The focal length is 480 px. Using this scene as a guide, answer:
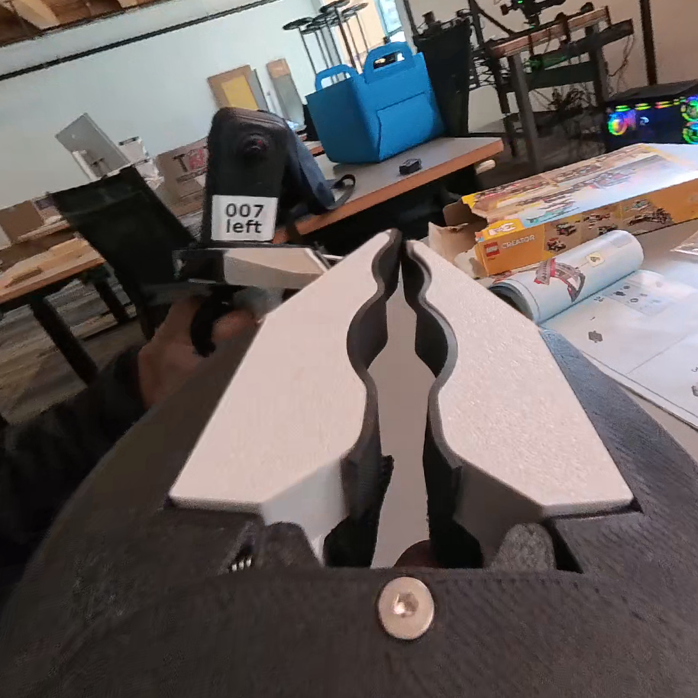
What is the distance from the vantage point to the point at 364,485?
7.7 cm

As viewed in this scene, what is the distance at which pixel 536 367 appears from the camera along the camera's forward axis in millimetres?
85

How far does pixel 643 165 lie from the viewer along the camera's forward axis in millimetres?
509

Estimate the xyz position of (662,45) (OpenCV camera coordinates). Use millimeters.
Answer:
(1949, -1888, 2490)

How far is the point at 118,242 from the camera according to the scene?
5.148 ft

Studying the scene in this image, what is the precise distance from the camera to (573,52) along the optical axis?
2.292 meters

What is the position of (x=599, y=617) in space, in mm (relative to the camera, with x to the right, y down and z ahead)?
(27, 28, 52)

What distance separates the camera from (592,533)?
0.062 metres

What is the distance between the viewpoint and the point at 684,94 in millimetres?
1908

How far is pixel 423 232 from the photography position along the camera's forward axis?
1329 millimetres

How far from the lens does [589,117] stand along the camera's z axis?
2546mm

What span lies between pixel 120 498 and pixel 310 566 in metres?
0.028

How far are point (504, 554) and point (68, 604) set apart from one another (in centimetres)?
5.0

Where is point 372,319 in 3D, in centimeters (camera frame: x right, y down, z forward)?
(0.6, -0.7, 10.2)
